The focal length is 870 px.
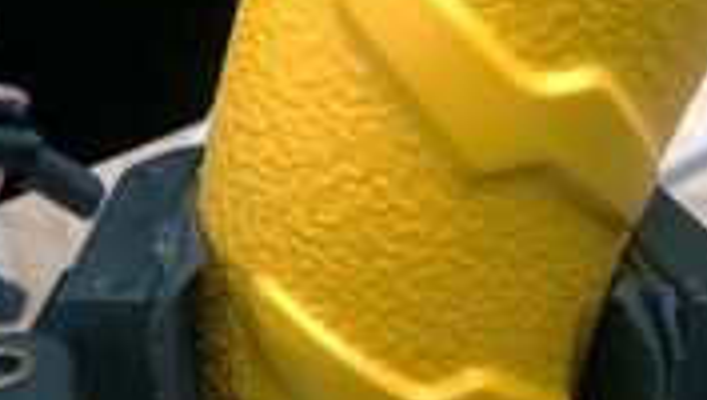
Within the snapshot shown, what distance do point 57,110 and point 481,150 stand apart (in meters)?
1.307

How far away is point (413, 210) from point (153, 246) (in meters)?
0.025

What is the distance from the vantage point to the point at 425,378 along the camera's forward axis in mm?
73

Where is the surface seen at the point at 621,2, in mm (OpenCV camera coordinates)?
(19, -15, 64)

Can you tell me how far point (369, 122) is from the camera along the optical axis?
0.223ft

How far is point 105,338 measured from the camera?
7.2cm

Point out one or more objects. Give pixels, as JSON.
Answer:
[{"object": "yellow ring", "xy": [461, 146]}]

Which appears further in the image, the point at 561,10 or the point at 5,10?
the point at 5,10

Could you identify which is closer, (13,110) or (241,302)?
(241,302)

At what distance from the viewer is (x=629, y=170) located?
0.071 metres

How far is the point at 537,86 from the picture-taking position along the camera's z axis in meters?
0.065

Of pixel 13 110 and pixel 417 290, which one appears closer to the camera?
pixel 417 290

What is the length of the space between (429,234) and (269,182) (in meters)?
0.014

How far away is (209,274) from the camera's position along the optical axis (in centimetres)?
8.0

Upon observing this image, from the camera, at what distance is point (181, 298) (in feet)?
0.250

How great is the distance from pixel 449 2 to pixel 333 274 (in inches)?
0.94

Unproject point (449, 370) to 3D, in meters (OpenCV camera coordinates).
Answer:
(0.008, 0.014, 0.074)

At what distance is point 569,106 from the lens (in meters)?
0.066
